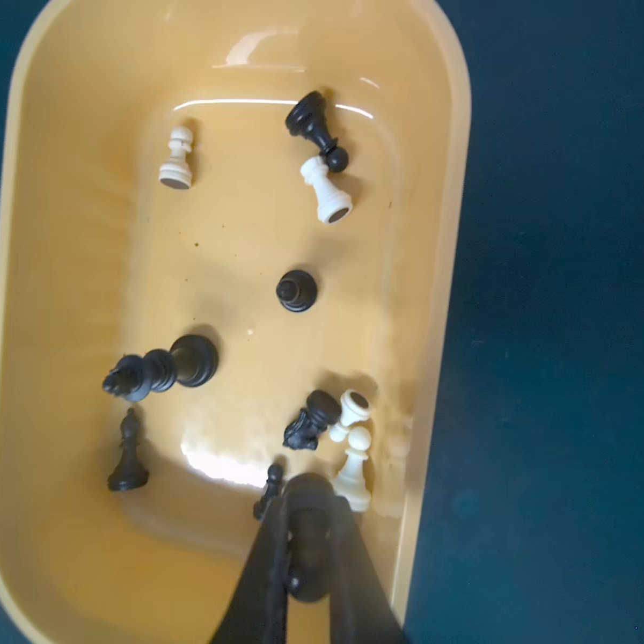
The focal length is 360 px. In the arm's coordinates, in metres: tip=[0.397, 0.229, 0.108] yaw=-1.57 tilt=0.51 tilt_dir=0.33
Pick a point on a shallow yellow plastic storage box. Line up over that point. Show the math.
Shallow yellow plastic storage box: pixel (42, 278)
Spot straight below the gripper: (297, 523)
Offset right in the picture ≈ -0.116 m
Offset up in the picture ≈ 0.066 m
Picture right, in the arm's axes = (cos(yaw), sin(yaw)) = (cos(-1.57), sin(-1.57)) = (0.001, -1.000)
Picture up, in the arm's axes = (-sin(yaw), cos(yaw)) = (1.000, 0.001)
Move = offset right × picture right + offset up × picture up = -0.116 × (0.001, -1.000) + 0.066 × (1.000, 0.001) = (0.066, 0.116) m
Target = tip + move = (0.397, 0.229) + (0.066, 0.116) = (0.463, 0.345) m
Length of the move = √(0.066² + 0.116²) = 0.133 m
Already lined up (within 0.02 m)? 0.133 ≥ 0.02, so no
